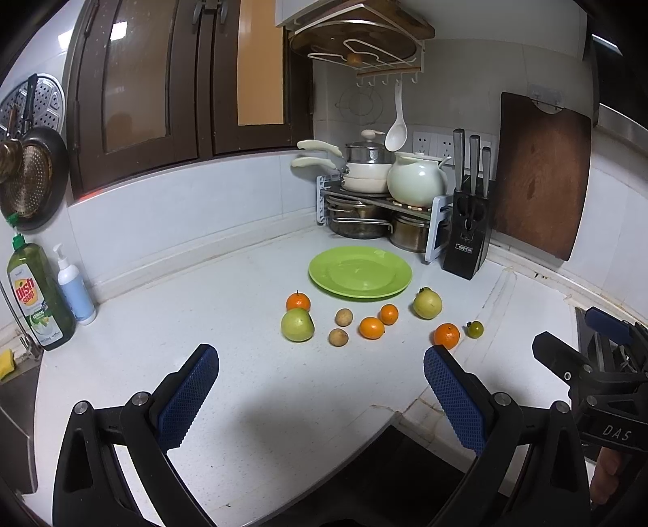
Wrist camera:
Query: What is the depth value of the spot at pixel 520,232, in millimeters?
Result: 494 millimeters or so.
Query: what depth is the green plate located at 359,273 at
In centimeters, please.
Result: Its depth is about 53.8 centimeters.
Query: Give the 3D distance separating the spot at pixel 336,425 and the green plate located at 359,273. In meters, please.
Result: I get 0.347 meters.
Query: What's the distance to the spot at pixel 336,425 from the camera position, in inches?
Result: The depth is 9.7 inches.
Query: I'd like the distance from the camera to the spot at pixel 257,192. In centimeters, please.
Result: Depth: 65.5 centimeters.
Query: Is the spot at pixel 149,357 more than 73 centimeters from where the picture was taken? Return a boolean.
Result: false
